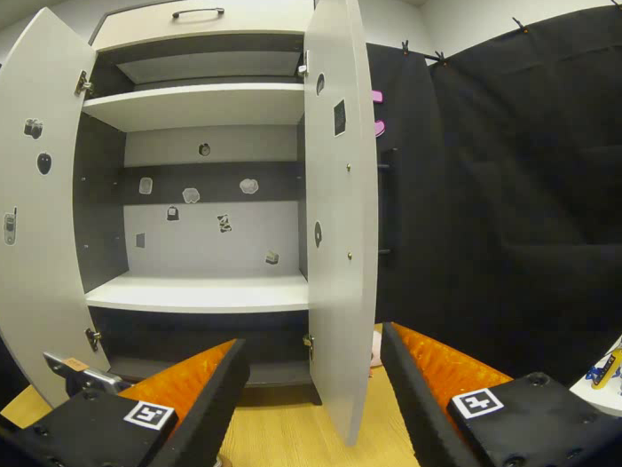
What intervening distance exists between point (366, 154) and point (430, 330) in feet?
3.66

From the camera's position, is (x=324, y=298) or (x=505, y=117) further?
(x=505, y=117)

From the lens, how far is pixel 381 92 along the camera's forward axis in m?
0.95

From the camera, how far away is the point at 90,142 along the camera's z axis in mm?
449

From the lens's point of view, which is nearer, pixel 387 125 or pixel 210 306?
pixel 210 306

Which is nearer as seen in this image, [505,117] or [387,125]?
[505,117]

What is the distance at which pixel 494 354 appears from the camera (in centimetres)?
85.4

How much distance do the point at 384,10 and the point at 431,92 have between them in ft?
3.48

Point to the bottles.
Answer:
(607, 367)

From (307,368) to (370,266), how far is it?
48.0cm

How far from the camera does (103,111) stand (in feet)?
1.40

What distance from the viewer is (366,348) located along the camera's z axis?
0.26 metres

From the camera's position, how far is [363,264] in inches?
9.79

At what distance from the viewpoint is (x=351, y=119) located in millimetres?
250

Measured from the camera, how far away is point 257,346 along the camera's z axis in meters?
0.69

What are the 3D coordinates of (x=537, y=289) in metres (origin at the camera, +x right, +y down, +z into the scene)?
(0.770, 0.232, 0.724)

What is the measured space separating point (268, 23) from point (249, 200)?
0.51 meters

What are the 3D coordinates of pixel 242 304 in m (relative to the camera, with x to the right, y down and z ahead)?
(-0.134, 0.159, 0.535)
